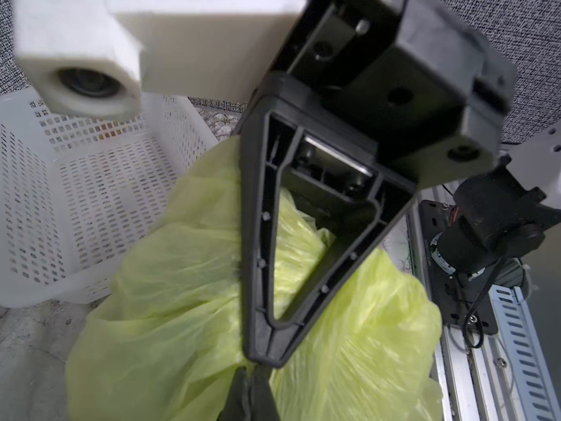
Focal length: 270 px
side offset from the jaws to the plastic bag @ (156, 357): Left 1.2 in.
the white perforated basket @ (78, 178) lateral offset from the jaws: Left 10.5 in.
the plastic bag @ (156, 357) z-depth: 3.6 in.
end effector approach distance the white perforated basket: 14.1 in.
